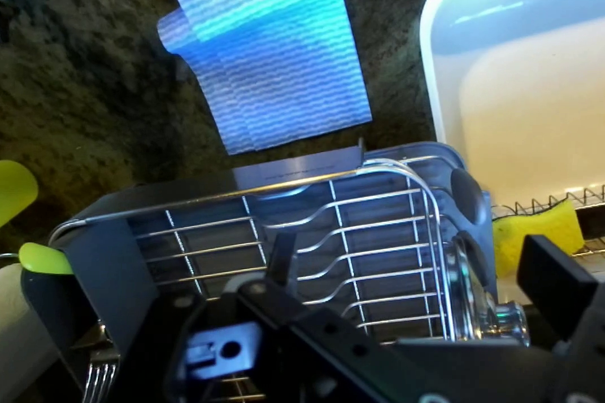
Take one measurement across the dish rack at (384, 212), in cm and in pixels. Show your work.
Physical size ≈ 34.4 cm
Edges: (67, 256), (492, 242)
Apparent size = sqrt((492 - 67)^2 + (256 - 242)^2) = 425 px
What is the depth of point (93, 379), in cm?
37.5
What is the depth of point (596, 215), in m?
0.526
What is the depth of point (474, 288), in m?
0.274
